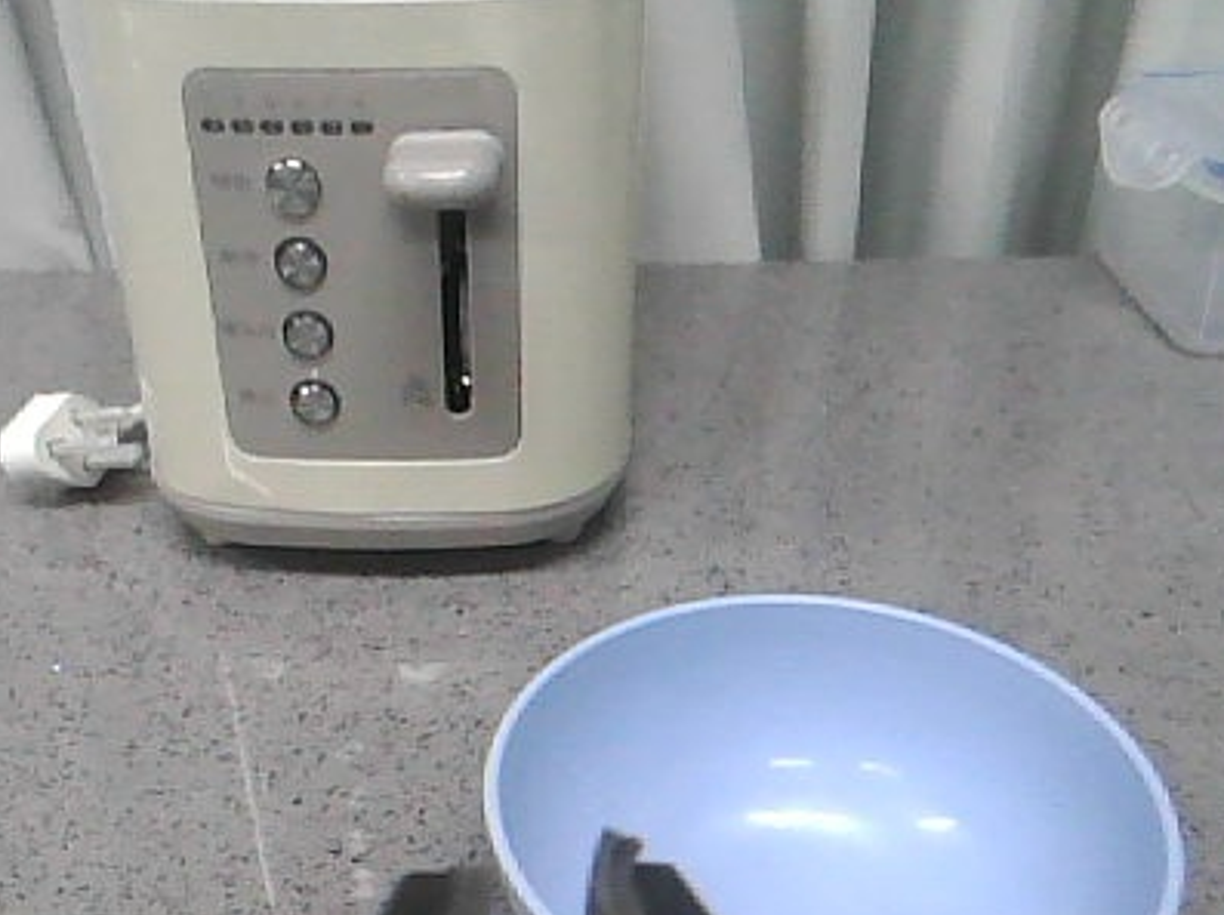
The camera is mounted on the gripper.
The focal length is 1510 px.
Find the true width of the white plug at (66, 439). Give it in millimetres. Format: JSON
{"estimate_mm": 37}
